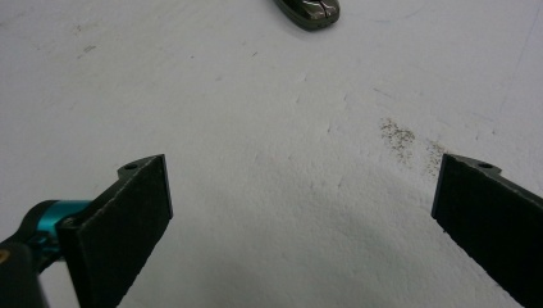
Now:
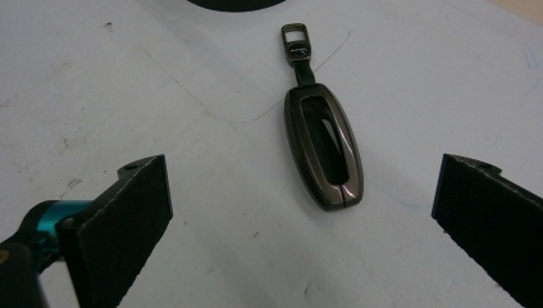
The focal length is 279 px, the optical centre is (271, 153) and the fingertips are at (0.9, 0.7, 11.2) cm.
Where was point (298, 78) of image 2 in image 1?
out of view
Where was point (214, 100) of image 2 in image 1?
out of view
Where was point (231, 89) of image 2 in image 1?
out of view
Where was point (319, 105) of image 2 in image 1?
out of view
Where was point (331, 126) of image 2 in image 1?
out of view
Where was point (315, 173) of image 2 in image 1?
out of view
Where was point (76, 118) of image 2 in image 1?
[87, 14]
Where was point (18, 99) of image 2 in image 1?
[33, 10]
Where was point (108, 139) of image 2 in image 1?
[117, 21]
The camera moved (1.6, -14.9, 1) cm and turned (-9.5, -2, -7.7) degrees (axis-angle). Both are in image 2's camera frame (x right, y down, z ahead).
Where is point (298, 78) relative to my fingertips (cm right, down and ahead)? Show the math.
In image 1: out of view, so can't triangulate
Estimated depth: about 20.3 cm
Right of the camera = (x - centre x) * depth / focal length = (298 - 271) * 20.3 / 279 = 2.0 cm
Down from the camera = (y - centre y) * depth / focal length = (78 - 153) * 20.3 / 279 = -5.5 cm
From the fingertips = (right, down, depth) - fingertips = (2.0, -5.5, 20.3) - (0.9, 0.7, 11.2) = (1.1, -6.2, 9.1) cm
Between the fingers? no
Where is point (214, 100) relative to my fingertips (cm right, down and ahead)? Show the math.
In image 1: out of view, so can't triangulate
Estimated depth: about 20.8 cm
Right of the camera = (x - centre x) * depth / focal length = (214 - 271) * 20.8 / 279 = -4.2 cm
Down from the camera = (y - centre y) * depth / focal length = (100 - 153) * 20.8 / 279 = -4.0 cm
From the fingertips = (right, down, depth) - fingertips = (-4.2, -4.0, 20.8) - (0.9, 0.7, 11.2) = (-5.1, -4.7, 9.6) cm
Between the fingers? no
